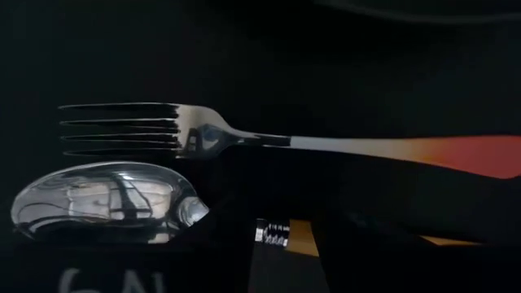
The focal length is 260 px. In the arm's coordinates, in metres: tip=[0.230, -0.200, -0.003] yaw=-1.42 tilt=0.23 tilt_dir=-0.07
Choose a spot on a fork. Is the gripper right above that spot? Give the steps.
Fork: at (243, 140)
Going straight down, the gripper lands at: (285, 191)
Gap right in the picture: about -0.018 m
Gap up in the picture: about 0.022 m
Picture right, in the arm's axes = (cos(yaw), sin(yaw)) = (cos(-1.42), sin(-1.42)) = (0.150, -0.989)
Picture up, in the arm's axes = (-sin(yaw), cos(yaw)) = (0.989, 0.150)
Move = gap right * picture right + gap up * picture up = -0.018 * (0.150, -0.989) + 0.022 * (0.989, 0.150) = (0.019, 0.021) m
Goal = tip + move = (0.230, -0.200) + (0.019, 0.021) = (0.249, -0.179) m
Length of the move = sqrt(0.019^2 + 0.021^2) = 0.028 m
Lined up (within 0.02 m)? 0.028 >= 0.02, so no
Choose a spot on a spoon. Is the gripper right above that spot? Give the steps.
Spoon: at (102, 202)
Going straight down, the gripper lands at: (285, 191)
Gap right in the picture: about -0.075 m
Gap up in the picture: about -0.003 m
Picture right, in the arm's axes = (cos(yaw), sin(yaw)) = (cos(-1.42), sin(-1.42)) = (0.150, -0.989)
Picture up, in the arm's axes = (-sin(yaw), cos(yaw)) = (0.989, 0.150)
Move = gap right * picture right + gap up * picture up = -0.075 * (0.150, -0.989) + (-0.003) * (0.989, 0.150) = (-0.014, 0.074) m
Goal = tip + move = (0.230, -0.200) + (-0.014, 0.074) = (0.216, -0.126) m
Length of the move = sqrt((-0.014)^2 + 0.074^2) = 0.075 m
Lined up (within 0.02 m)? 0.075 >= 0.02, so no
